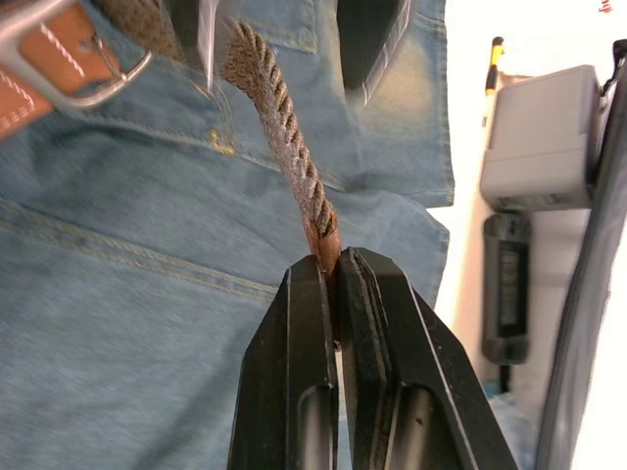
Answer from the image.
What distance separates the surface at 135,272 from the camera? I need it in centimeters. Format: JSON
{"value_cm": 20.2}
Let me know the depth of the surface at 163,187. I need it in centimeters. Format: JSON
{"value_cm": 21.1}
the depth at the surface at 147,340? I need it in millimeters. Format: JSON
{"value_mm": 205}
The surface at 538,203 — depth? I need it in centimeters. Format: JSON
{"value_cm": 50.6}
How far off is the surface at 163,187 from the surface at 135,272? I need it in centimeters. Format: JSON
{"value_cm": 4.8}
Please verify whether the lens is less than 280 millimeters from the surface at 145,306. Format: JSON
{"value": true}
